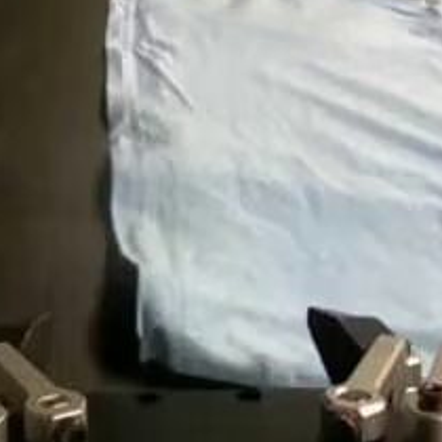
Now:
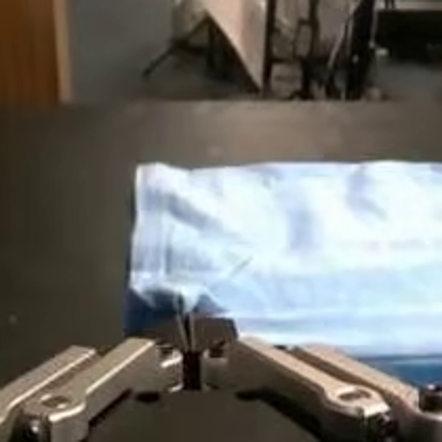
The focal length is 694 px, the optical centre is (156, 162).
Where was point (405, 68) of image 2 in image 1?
out of view
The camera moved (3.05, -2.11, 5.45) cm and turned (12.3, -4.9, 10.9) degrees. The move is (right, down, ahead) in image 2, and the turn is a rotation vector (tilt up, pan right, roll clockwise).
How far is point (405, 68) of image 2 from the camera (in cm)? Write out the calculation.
In image 1: out of view, so can't triangulate
Depth by eye ≈ 358.5 cm
